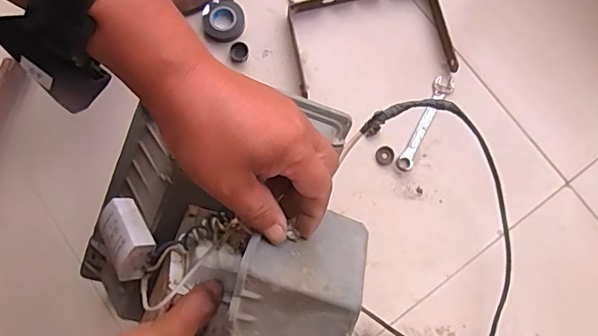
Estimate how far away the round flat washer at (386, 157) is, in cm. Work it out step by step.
Opposite edges: (384, 145), (384, 166)
Physical size across the view ≈ 2.9 cm
Apparent size = 166 - 145 = 21 px
Focal length ≈ 500 px
Depth = focal length × physical size / apparent size = 500 × 2.9 / 21 = 69.0 cm
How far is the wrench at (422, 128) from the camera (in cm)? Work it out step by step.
Opposite edges: (450, 75), (398, 170)
Physical size across the view ≈ 15.2 cm
Apparent size = √((450 - 398)² + (170 - 75)²) = 108 px
Depth = focal length × physical size / apparent size = 500 × 15.2 / 108 = 70.4 cm
